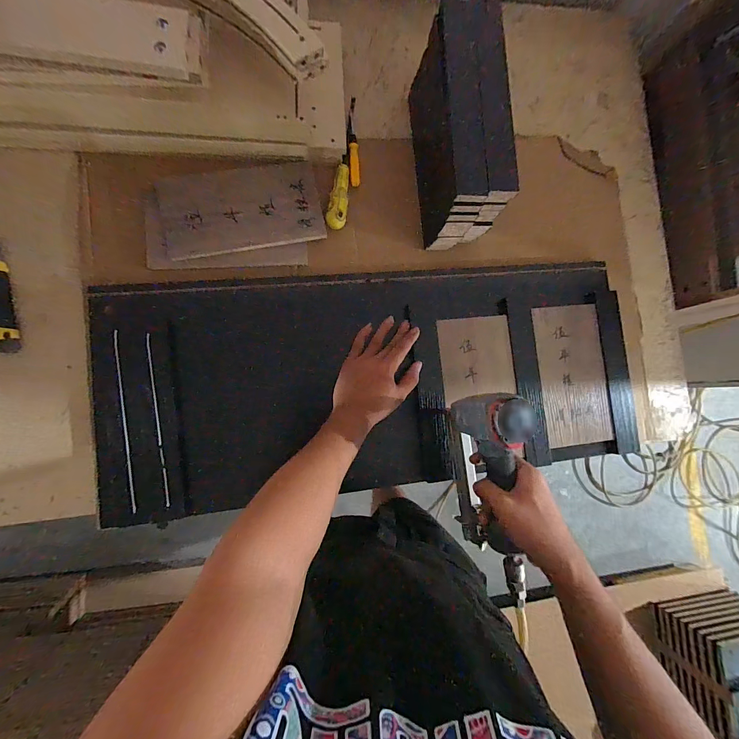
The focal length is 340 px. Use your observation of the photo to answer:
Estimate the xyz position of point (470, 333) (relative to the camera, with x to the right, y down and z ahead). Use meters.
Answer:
(0.176, -0.064, 0.597)

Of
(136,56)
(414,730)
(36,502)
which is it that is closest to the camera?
(414,730)

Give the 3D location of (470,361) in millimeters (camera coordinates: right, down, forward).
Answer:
(175, -14, 595)

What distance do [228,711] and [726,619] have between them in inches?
75.09

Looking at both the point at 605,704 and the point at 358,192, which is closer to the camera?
the point at 605,704

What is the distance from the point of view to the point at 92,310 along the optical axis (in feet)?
1.716

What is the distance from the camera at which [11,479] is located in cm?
52.3

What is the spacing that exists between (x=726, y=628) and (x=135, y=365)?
78.46 inches

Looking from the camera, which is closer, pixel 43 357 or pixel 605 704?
pixel 605 704

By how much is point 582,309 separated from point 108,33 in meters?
0.796

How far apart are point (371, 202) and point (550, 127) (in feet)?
1.398

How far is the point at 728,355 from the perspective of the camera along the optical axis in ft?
3.635

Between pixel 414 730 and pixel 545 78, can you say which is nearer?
pixel 414 730

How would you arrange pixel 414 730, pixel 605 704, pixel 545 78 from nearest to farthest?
pixel 414 730 → pixel 605 704 → pixel 545 78

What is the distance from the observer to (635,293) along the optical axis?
0.683m

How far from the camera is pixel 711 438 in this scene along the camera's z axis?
1.630 metres

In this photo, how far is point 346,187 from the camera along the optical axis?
0.590m

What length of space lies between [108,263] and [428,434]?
0.586 m

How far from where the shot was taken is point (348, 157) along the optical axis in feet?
1.989

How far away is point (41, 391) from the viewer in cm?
53.9

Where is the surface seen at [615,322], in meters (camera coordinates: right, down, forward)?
(0.459, -0.088, 0.639)

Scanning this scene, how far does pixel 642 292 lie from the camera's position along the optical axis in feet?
2.257

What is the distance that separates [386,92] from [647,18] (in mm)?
624
